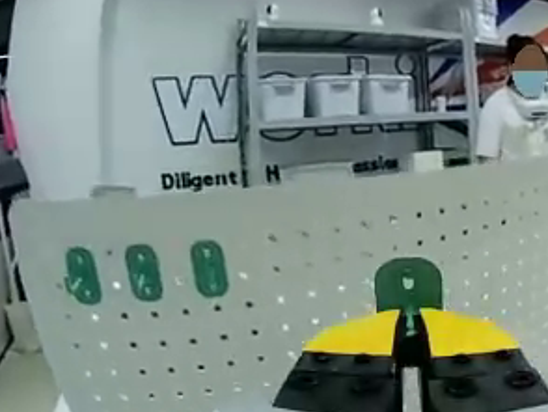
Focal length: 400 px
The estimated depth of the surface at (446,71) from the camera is 2.9 meters.
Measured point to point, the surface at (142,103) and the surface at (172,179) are 0.5 meters apart.
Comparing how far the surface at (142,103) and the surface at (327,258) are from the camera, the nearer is the surface at (327,258).
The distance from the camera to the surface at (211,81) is 2.6 meters.
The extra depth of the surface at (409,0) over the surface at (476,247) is 2.5 meters.
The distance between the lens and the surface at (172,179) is 2.6 meters.
